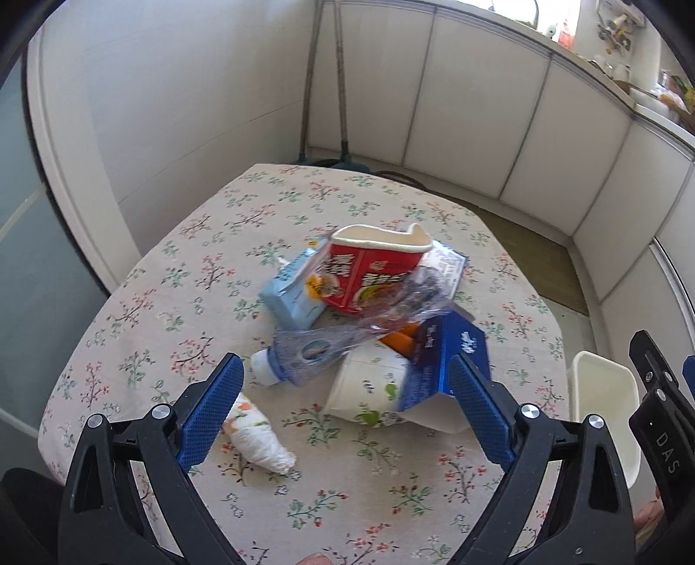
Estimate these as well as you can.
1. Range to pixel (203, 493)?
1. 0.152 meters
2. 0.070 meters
1
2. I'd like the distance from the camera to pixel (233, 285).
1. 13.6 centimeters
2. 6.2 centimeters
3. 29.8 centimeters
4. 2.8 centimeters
3
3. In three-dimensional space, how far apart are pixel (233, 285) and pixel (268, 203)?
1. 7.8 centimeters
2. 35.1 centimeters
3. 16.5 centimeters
3
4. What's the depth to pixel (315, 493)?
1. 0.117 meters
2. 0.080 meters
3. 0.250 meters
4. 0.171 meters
4
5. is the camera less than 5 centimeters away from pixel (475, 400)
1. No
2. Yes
1
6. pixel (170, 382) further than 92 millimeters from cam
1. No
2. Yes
2
